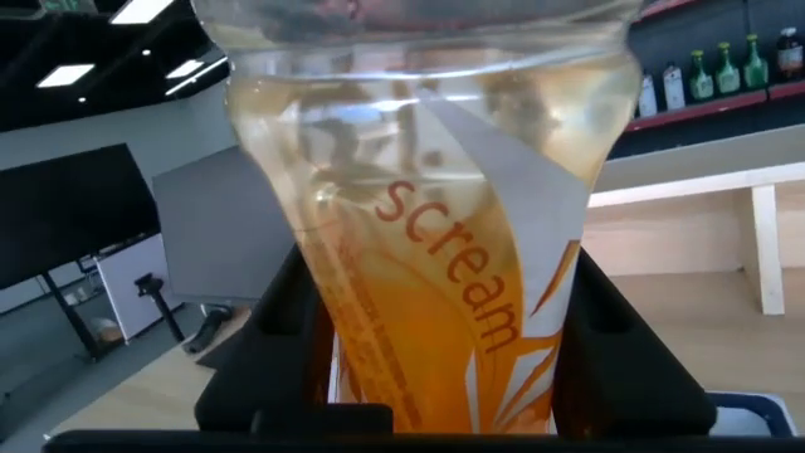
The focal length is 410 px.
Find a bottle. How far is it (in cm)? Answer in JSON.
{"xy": [699, 77], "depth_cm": 168.7}
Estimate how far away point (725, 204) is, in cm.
50.9
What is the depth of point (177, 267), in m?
0.896
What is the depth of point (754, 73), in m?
1.578
